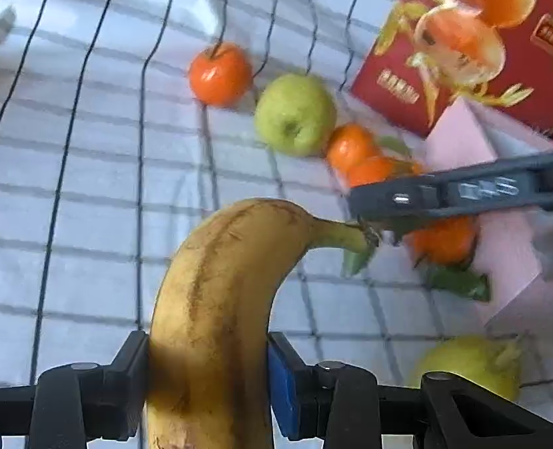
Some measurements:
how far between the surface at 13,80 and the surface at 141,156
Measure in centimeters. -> 11.3cm.
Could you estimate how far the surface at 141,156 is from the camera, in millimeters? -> 306mm.
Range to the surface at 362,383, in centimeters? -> 9.6cm.
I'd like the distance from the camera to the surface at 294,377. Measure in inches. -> 4.1in.
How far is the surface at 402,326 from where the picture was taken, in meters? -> 0.295m.
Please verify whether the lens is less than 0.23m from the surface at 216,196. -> No.
